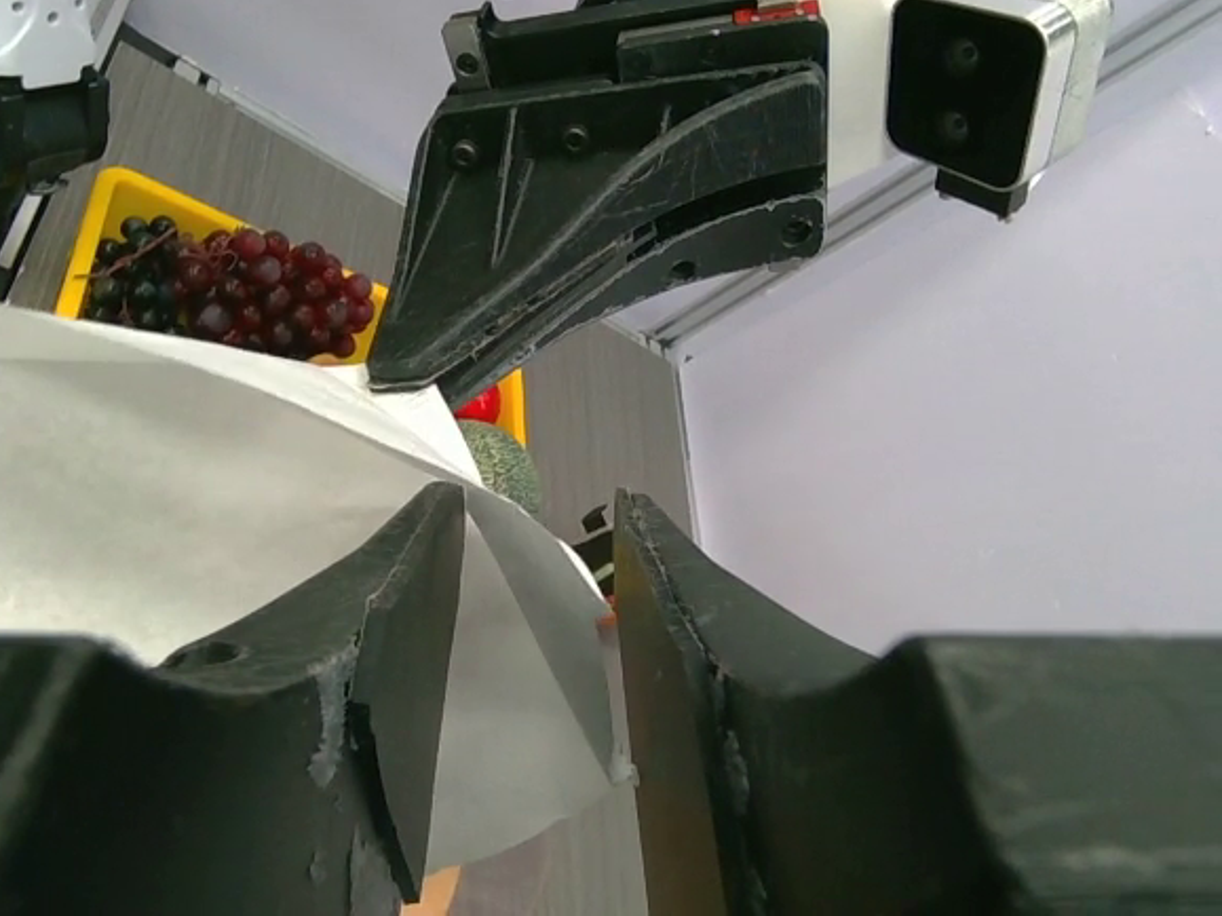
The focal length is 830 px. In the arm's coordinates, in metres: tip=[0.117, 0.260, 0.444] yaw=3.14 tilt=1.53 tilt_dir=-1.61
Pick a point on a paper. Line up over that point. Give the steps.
Paper: pixel (212, 478)
Spot straight below the gripper: (491, 531)
Error right in the image: about -0.041 m
Error up in the image: about 0.011 m
Image right, in the arm's axes = (cos(yaw), sin(yaw)) = (cos(3.14), sin(3.14)) = (-1.000, 0.002)
Image up, in the arm's axes = (-sin(yaw), cos(yaw)) = (-0.002, -1.000)
Move = error right * image right + error up * image up = -0.041 * (-1.000, 0.002) + 0.011 * (-0.002, -1.000) = (0.041, -0.011) m
Goal = tip + move = (0.117, 0.260) + (0.041, -0.011) = (0.158, 0.249) m
Distance to move = sqrt(0.041^2 + (-0.011)^2) = 0.042 m
Lined up before moving (within 0.02 m)? 0.042 >= 0.02, so no
